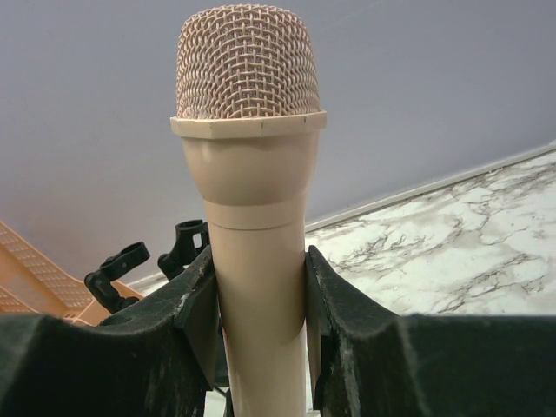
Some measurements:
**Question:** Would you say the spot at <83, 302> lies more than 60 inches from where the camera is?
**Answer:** no

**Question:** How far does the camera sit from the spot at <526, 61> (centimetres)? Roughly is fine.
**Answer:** 49 centimetres

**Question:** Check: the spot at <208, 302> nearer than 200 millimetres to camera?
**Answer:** yes

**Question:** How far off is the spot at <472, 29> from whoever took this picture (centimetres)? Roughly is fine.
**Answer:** 47 centimetres

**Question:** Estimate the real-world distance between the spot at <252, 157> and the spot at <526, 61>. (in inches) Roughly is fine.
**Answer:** 23 inches

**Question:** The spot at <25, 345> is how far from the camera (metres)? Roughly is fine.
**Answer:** 0.04 metres

